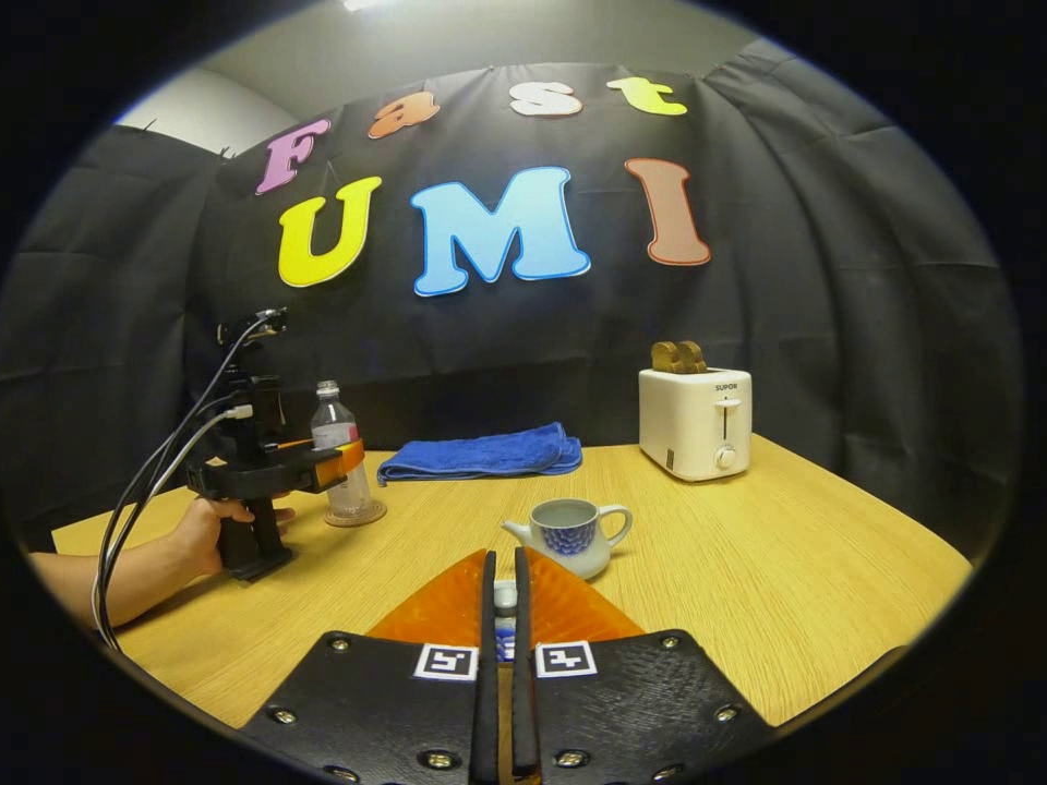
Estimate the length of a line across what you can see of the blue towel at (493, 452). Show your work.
Real size ≈ 32.0 cm
Edges: (386, 461), (580, 446)
Size in pixels = √((580 − 386)² + (461 − 446)²) = 195 px
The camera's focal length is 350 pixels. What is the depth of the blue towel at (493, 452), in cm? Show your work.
Depth = focal length × real size ÷ size in pixels = 350 × 32.0 ÷ 195 = 57.4 cm
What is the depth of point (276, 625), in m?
0.176
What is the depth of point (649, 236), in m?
0.555
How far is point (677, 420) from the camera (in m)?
0.405
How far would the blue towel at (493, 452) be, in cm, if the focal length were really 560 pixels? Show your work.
Depth = focal length × real size ÷ size in pixels = 560 × 32.0 ÷ 195 = 91.9 cm
